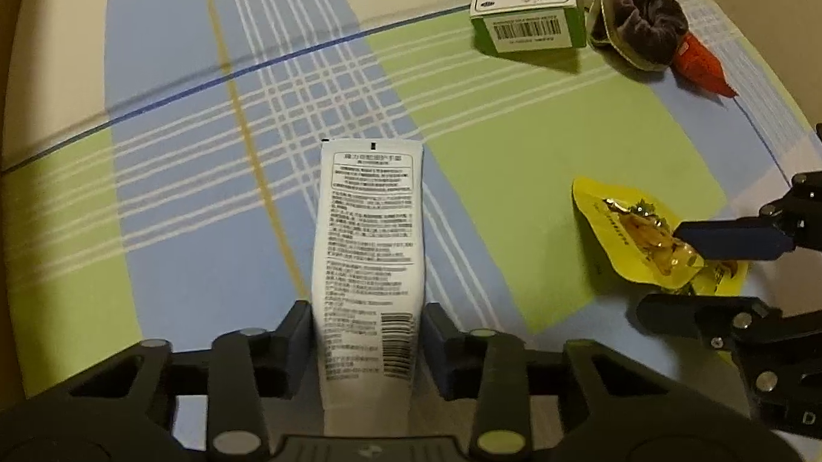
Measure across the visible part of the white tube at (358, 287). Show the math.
Actual size ≈ 4.0 cm
Opposite edges: (311, 286), (424, 289)
Apparent size = √((424 − 311)² + (289 − 286)²) = 113 px
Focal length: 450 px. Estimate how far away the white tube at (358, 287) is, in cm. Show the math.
Depth = focal length × actual size ÷ apparent size = 450 × 4.0 ÷ 113 = 15.9 cm
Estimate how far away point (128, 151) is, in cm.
19.6
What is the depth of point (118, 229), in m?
0.180
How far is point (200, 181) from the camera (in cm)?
19.1
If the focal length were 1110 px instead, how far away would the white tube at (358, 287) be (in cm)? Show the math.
Depth = focal length × actual size ÷ apparent size = 1110 × 4.0 ÷ 113 = 39.3 cm
